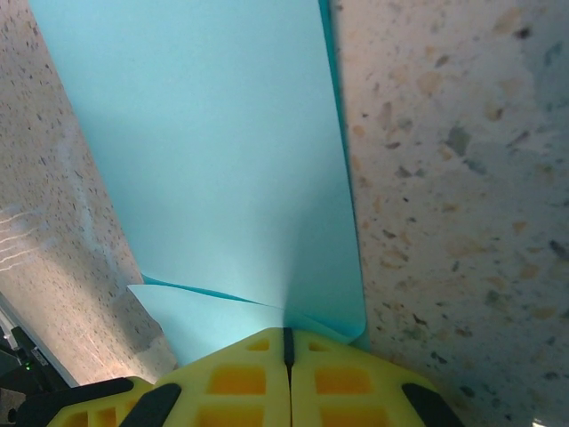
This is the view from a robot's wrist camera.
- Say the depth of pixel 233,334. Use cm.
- I'd estimate 11.4 centimetres.
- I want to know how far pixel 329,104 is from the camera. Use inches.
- 2.4 inches or so.
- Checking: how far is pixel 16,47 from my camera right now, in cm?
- The camera is 14.1 centimetres from pixel 16,47.
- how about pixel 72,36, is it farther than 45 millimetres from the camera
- Yes
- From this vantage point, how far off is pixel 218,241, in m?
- Approximately 0.099 metres.
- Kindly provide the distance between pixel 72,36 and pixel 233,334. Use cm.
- 10.8 centimetres or so.
